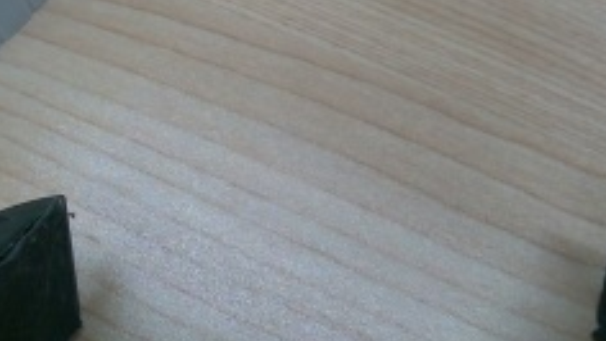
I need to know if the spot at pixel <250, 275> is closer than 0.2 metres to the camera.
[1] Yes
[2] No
1
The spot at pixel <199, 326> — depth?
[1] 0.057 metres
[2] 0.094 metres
2
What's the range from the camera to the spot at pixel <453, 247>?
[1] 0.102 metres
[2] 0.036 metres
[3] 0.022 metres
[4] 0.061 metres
1
